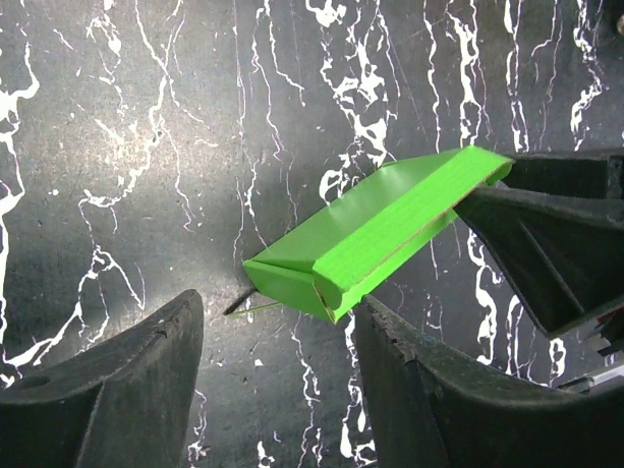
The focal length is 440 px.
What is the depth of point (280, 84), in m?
0.27
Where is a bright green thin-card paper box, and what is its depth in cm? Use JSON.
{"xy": [326, 264], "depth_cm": 19.2}
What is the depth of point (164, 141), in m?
0.24
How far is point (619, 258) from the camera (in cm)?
16.6
